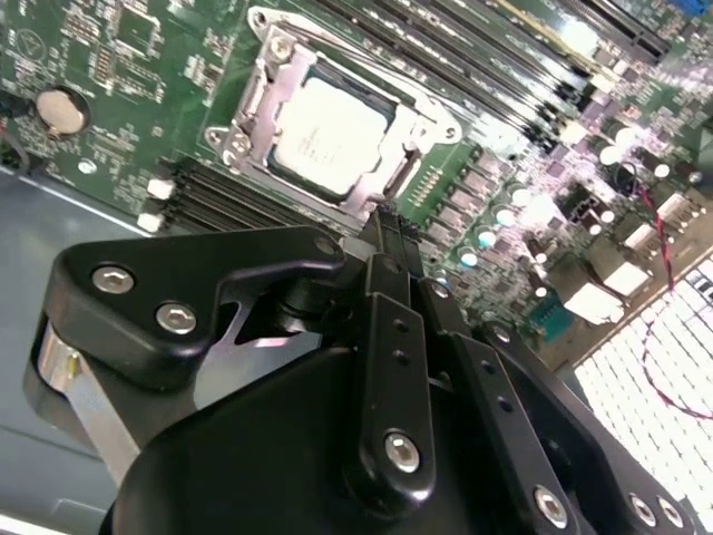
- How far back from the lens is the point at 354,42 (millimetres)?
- 180 millimetres from the camera.
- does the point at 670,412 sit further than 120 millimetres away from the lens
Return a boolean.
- True
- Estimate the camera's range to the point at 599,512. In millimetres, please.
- Approximately 78 millimetres.
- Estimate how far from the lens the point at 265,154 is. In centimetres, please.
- The point at 265,154 sits about 20.4 centimetres away.
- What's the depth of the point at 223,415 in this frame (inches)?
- 2.5 inches from the camera.
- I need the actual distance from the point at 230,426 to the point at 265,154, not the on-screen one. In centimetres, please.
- The distance is about 16.2 centimetres.
